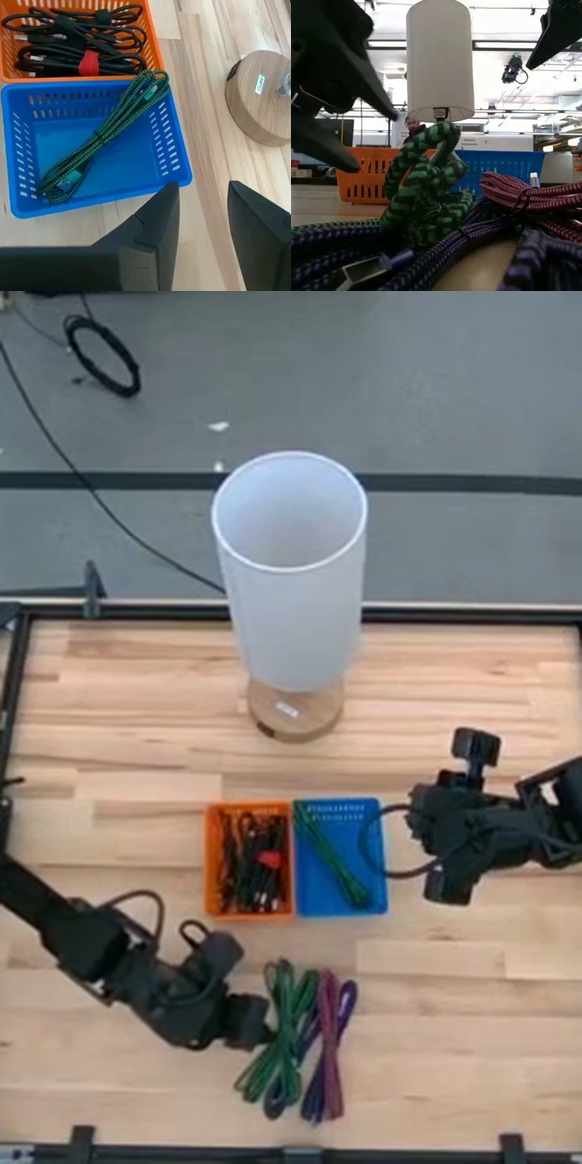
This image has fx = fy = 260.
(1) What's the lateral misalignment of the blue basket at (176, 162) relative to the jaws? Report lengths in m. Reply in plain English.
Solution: Measured left/right from the fingertips, the blue basket at (176, 162) sits 0.016 metres to the left.
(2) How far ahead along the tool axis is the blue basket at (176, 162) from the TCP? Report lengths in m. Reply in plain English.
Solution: The gripper's remaining advance to be level with the blue basket at (176, 162) is 0.149 metres.
